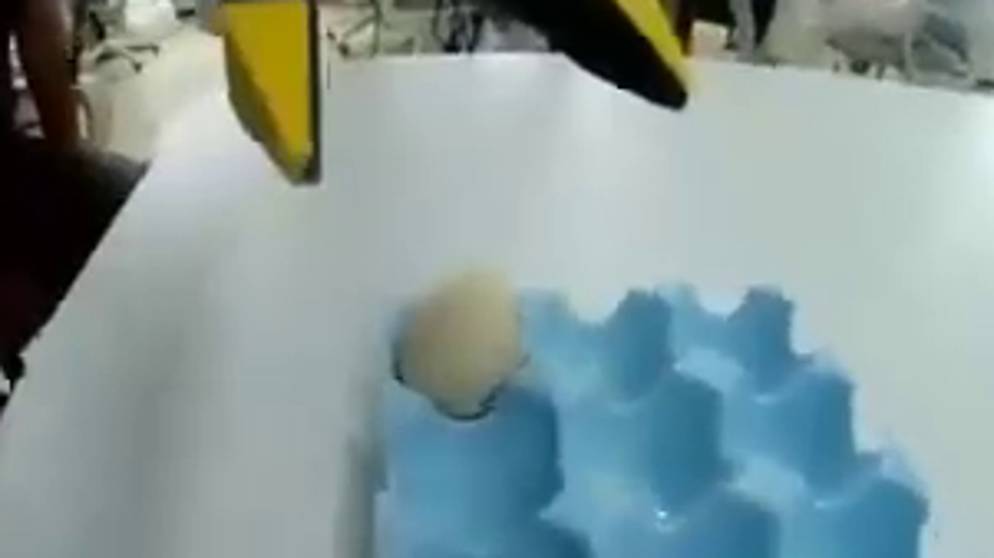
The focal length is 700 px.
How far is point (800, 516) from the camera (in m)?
0.162
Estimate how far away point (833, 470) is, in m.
0.184
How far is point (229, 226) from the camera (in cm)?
32.6
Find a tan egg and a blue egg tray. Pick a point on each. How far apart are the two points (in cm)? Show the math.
Tan egg: at (463, 348), depth ~ 19.5 cm
Blue egg tray: at (668, 483), depth ~ 17.8 cm
Difference in the image plane ~ 6.6 cm
Depth difference = 19.5 - 17.8 = 1.7 cm
Total distance = sqrt(difference in the image plane**2 + depth difference**2) = sqrt(6.6**2 + 1.7**2) = 6.8 cm
